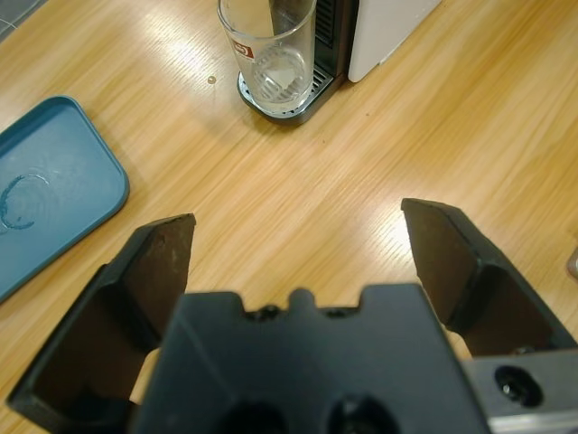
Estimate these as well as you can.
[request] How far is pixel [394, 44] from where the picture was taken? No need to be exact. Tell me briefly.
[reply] Judging by eye, pixel [394, 44] is 29 cm from the camera.
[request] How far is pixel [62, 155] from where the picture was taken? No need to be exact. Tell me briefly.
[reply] Judging by eye, pixel [62, 155] is 29 cm from the camera.
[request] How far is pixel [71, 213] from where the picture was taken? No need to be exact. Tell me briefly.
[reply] Judging by eye, pixel [71, 213] is 28 cm from the camera.
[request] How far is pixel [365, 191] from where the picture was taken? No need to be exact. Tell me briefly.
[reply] Judging by eye, pixel [365, 191] is 27 cm from the camera.
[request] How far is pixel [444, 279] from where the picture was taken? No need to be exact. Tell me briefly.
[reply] Judging by eye, pixel [444, 279] is 9 cm from the camera.
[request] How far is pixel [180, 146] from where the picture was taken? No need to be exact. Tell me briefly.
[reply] Judging by eye, pixel [180, 146] is 29 cm from the camera.
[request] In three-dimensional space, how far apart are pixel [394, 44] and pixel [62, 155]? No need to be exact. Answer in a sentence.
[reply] A straight line from pixel [394, 44] to pixel [62, 155] would be 38 cm long.
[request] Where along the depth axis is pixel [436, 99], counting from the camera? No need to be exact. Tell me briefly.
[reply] The photo places pixel [436, 99] at a depth of 29 cm.
